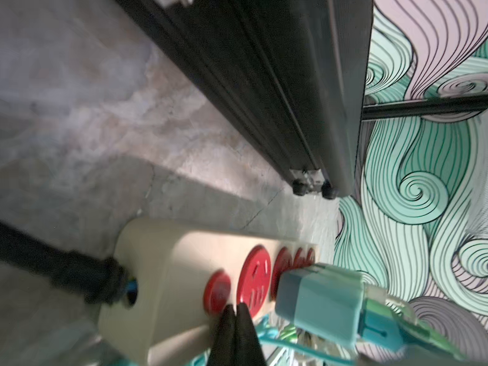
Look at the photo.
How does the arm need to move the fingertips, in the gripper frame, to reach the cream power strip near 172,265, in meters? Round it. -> left: 0.02m / up: 0.04m / back: 0.01m
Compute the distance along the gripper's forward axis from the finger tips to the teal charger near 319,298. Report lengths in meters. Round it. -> 0.02m
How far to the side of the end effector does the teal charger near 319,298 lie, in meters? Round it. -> right: 0.05m
